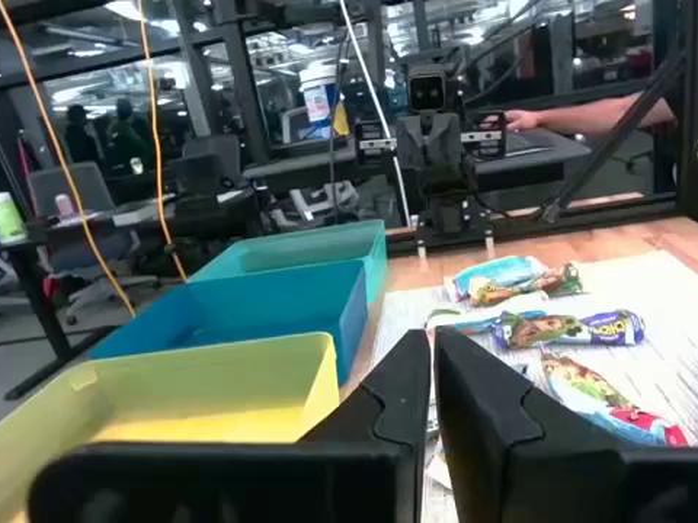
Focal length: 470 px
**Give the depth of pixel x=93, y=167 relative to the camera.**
about 3630 mm

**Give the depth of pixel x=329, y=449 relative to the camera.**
about 35 mm

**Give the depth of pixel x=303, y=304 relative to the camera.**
about 611 mm

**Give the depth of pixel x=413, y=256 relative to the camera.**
about 765 mm

